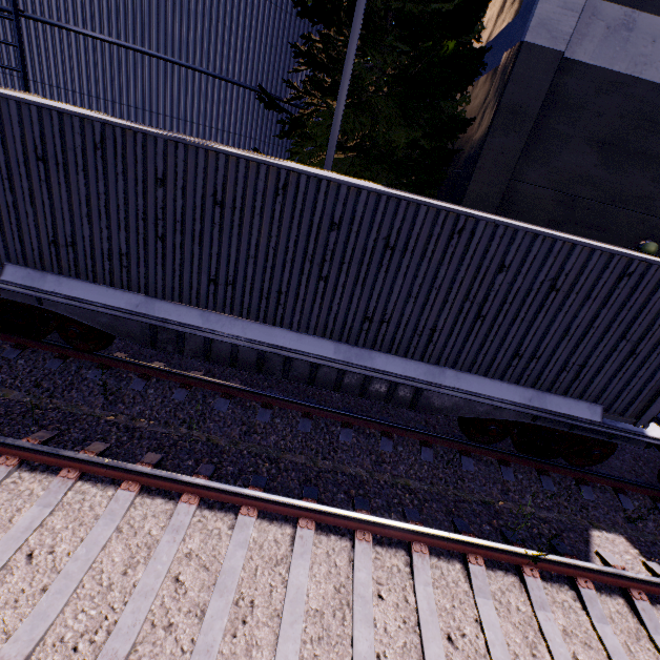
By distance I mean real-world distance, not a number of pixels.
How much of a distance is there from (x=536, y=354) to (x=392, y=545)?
12.0 feet

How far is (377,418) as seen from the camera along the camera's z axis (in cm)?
640

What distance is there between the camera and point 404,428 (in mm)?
6364

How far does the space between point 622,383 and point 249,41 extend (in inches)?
498

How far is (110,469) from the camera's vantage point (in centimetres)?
437

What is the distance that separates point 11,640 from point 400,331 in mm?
5340

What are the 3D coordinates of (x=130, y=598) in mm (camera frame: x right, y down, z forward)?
(-1990, 2684, 3359)

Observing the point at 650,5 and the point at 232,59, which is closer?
the point at 650,5

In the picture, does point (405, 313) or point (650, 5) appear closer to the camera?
point (405, 313)

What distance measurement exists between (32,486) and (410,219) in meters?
5.93

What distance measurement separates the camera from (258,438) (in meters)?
5.72

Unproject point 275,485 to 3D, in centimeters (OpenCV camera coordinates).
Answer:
(-80, 229, 495)

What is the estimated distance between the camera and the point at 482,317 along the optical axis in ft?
17.1

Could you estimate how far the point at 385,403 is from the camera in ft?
19.5

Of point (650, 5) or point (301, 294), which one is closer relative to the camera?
point (301, 294)

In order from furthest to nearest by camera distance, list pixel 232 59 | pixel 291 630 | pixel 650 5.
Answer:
pixel 232 59 → pixel 650 5 → pixel 291 630

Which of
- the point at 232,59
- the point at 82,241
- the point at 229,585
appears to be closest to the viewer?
the point at 229,585

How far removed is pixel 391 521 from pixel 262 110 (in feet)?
40.0

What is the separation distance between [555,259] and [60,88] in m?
12.5

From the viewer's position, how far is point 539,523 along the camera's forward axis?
18.0 ft

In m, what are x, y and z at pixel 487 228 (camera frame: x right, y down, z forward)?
(2.19, -1.41, 4.68)

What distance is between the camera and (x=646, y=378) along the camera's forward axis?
18.0 feet

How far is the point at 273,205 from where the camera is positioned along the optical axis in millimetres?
4747
